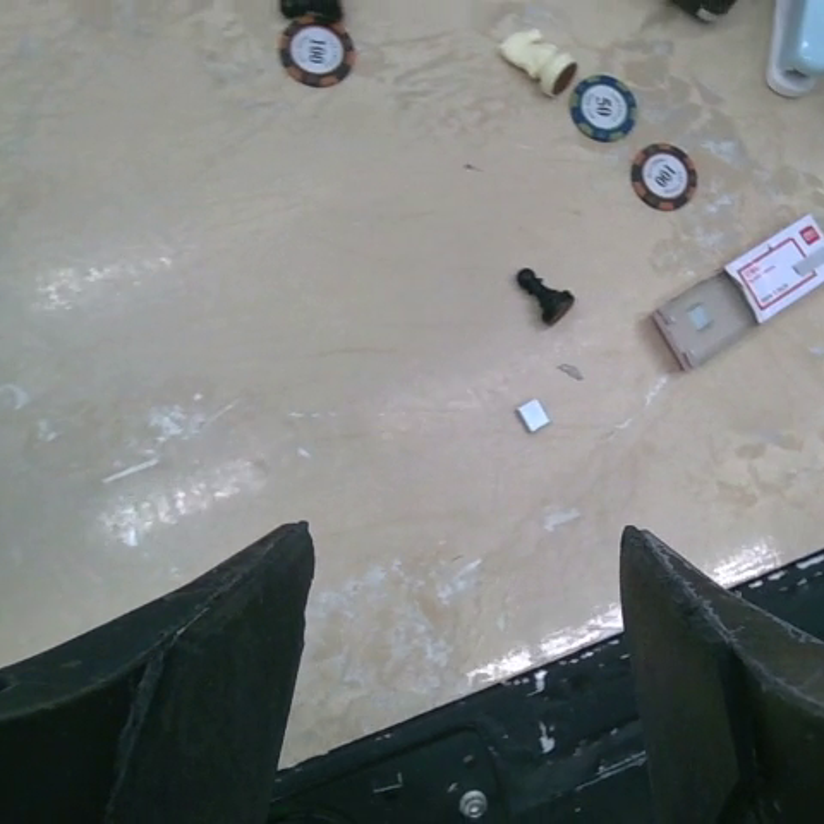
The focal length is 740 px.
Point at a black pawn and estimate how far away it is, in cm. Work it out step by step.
Pixel: (557, 299)
Edge pixels: (521, 270), (564, 314)
Size in the image = √((564 − 521)² + (314 − 270)²) = 62 px
Physical size ≈ 3.4 cm
Distance from the camera = focal length × physical size / size in the image = 740 × 3.4 / 62 = 40.6 cm
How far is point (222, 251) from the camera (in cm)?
37.4
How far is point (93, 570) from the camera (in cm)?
34.7
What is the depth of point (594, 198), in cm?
41.6
